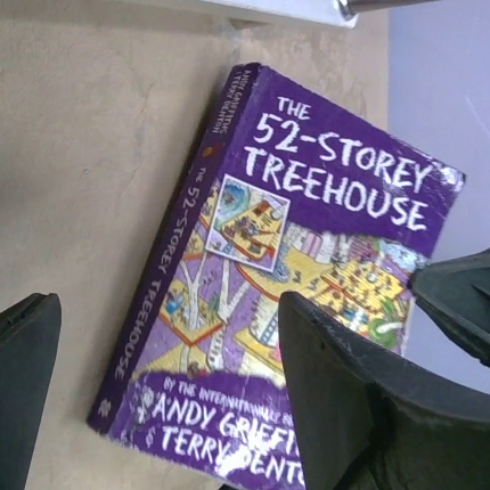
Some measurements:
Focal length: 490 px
The fingertips would come level with the floral book at (308, 213) after a forward move of 3.6 inches.
The floral book at (308, 213) lies to the gripper's right.
